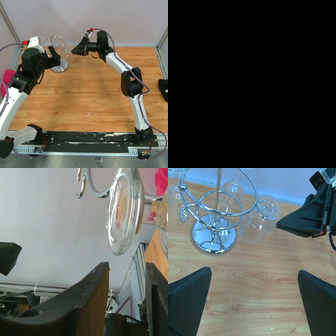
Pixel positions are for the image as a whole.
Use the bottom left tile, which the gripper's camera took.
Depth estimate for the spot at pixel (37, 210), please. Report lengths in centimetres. 74.4 cm
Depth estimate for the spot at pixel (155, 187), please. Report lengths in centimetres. 66.3 cm
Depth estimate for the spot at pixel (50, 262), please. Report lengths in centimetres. 91.6 cm
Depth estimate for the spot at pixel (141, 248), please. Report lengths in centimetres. 81.6 cm
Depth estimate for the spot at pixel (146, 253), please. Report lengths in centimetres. 75.3 cm
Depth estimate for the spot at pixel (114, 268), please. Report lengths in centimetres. 92.8 cm
